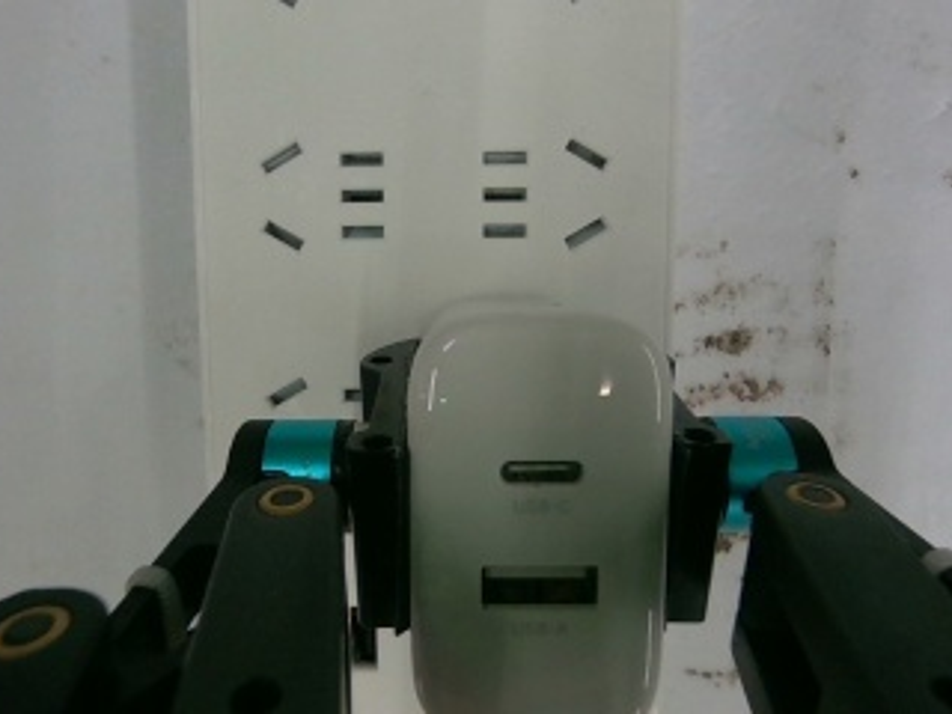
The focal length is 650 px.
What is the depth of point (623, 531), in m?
0.08
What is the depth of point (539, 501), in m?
0.08
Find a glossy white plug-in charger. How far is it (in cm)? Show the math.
Location: (542, 379)
Endpoints: (412, 508), (667, 508)
Size in the image = 667 - 412 = 255 px
Real size ≈ 3.1 cm
Distance = focal length * real size / size in the image = 650 * 3.1 / 255 = 7.9 cm
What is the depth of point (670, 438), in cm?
7.9
